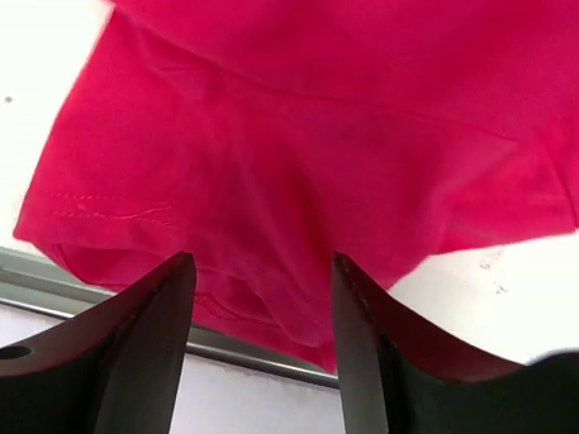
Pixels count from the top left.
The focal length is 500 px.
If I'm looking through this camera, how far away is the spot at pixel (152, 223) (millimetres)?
179 mm.

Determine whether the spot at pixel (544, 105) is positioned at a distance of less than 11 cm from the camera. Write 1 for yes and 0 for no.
0

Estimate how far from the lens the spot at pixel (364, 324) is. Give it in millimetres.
95 mm.

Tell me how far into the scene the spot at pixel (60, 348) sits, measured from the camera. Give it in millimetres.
78 mm.

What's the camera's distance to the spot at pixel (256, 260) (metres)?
0.184 m.

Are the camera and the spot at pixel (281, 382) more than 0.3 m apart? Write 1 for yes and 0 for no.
0

